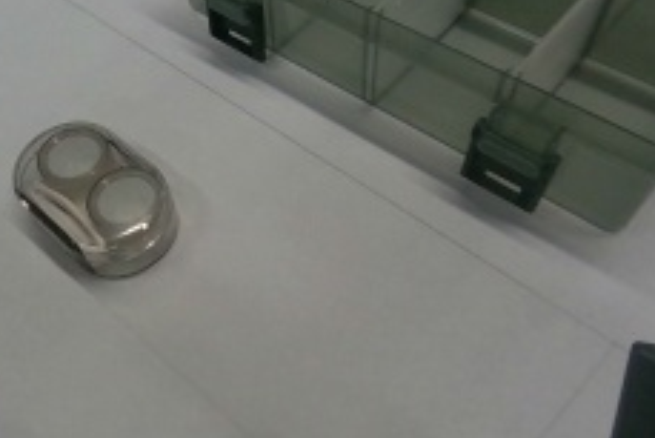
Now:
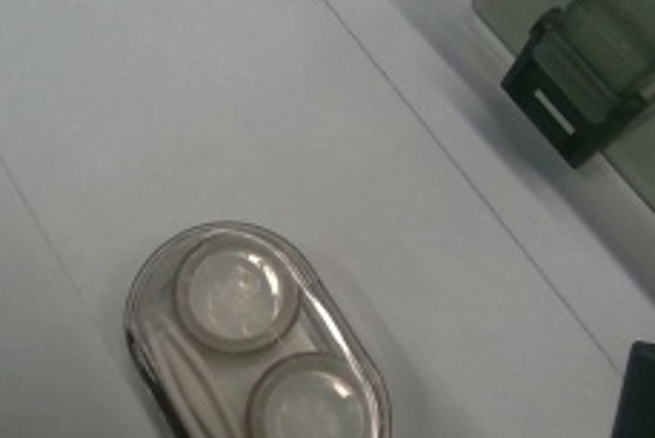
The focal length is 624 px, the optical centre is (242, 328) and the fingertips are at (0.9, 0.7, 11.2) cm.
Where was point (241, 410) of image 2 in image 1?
[85, 209]
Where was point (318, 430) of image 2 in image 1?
[131, 203]
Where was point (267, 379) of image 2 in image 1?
[96, 187]
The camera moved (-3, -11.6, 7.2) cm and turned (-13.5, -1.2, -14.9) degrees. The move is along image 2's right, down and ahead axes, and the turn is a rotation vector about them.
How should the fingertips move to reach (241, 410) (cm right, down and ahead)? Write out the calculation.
Match in image 1: (85, 209)
Lens distortion: small
With the camera's turn undone = (85, 209) rotated by (13.5, 1.2, 14.9) degrees = (145, 10)
Disparity in y = 10 - 410 = -400 px
Pixels from centre = 10 - 328 = -318 px
Depth = (focal length × move down - pixels from centre × move ahead) / disparity = (624 × (-11.6) - (-318) × 7.2) / (-400) = (-7238.4 - (-2289.6)) / (-400) = -4948.8 / (-400) = 12.4 cm
Right of the camera = (x - centre x) × depth / focal length = (241 - 242) × 12.4 / 624 = 0.0 cm
Down from the camera = (y - centre y) × depth / focal length = (410 - 328) × 12.4 / 624 = 1.6 cm
Offset = (right, down, depth) - fingertips = (0.0, 1.6, 12.4) - (0.9, 0.7, 11.2) = (-0.9, 0.9, 1.2) cm
Between the fingers? maybe
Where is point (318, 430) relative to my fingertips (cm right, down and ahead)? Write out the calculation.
Match in image 1: (131, 203)
Lens distortion: small
With the camera's turn undone = (131, 203) rotated by (13.5, 1.2, 14.9) degrees = (194, 16)
Disparity in y = 16 - 430 = -414 px
Pixels from centre = 16 - 328 = -312 px
Depth = (focal length × move down - pixels from centre × move ahead) / disparity = (624 × (-11.6) - (-312) × 7.2) / (-414) = (-7238.4 - (-2246.4)) / (-414) = -4992 / (-414) = 12.1 cm
Right of the camera = (x - centre x) × depth / focal length = (318 - 242) × 12.1 / 624 = 1.5 cm
Down from the camera = (y - centre y) × depth / focal length = (430 - 328) × 12.1 / 624 = 2.0 cm
Offset = (right, down, depth) - fingertips = (1.5, 2.0, 12.1) - (0.9, 0.7, 11.2) = (0.6, 1.3, 0.9) cm
Between the fingers? maybe
